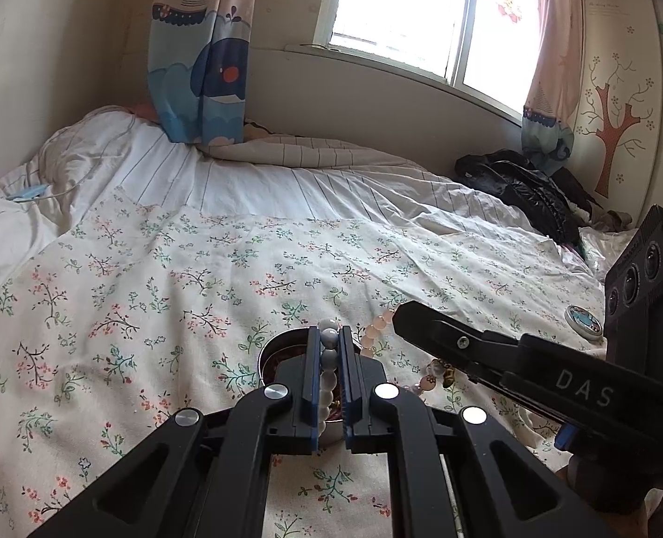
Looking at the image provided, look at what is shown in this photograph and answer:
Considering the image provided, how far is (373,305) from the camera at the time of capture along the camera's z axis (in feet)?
1.173

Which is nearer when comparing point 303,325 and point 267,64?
point 303,325

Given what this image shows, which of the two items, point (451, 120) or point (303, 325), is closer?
point (303, 325)

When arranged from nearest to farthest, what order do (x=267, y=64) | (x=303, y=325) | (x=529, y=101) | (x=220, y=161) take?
(x=303, y=325) → (x=220, y=161) → (x=267, y=64) → (x=529, y=101)

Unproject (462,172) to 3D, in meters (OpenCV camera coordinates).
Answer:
(0.564, -0.411, 1.099)

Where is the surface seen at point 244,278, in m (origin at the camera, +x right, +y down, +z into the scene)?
(-0.112, 0.012, 0.358)

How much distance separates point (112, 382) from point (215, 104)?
2.721 feet

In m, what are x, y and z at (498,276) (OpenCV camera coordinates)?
(0.314, 0.015, 0.475)

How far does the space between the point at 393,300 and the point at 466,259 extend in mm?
246

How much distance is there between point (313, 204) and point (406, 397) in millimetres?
602

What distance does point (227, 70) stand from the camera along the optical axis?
69.9 centimetres

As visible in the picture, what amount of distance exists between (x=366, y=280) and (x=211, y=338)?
0.725 feet

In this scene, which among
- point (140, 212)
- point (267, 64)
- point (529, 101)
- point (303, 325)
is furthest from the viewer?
point (529, 101)

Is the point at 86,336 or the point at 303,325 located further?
the point at 303,325

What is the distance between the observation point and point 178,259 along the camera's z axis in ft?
1.247

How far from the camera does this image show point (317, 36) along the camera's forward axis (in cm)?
84.9

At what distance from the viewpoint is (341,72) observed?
89.6cm

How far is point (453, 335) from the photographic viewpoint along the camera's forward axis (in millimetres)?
111

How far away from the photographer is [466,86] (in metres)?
1.088

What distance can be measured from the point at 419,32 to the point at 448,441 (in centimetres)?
156.0

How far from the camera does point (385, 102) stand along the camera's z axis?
983 millimetres

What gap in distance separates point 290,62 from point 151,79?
0.500m

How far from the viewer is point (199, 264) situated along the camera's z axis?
0.380m
